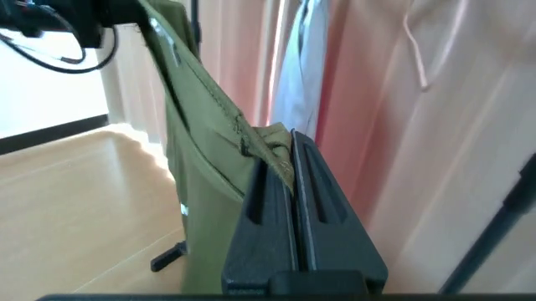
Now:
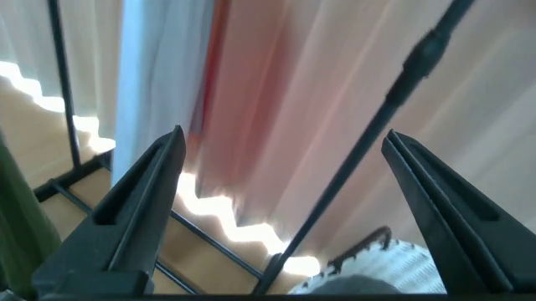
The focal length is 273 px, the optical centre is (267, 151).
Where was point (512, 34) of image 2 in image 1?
out of view
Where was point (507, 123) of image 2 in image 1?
out of view
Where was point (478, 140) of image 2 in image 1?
out of view
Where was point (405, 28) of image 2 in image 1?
[511, 122]
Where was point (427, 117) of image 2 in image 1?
out of view
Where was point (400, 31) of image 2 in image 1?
[505, 124]
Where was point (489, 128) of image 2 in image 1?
out of view
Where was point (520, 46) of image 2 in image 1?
out of view
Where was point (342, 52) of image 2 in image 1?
[440, 144]
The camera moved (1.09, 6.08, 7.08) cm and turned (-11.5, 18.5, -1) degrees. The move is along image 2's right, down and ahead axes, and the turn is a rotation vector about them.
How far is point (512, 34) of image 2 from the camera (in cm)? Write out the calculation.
Match in image 1: out of view, so can't triangulate
Depth: about 39.1 cm
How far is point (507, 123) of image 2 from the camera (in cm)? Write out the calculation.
Match in image 1: out of view, so can't triangulate
Depth: about 45.6 cm
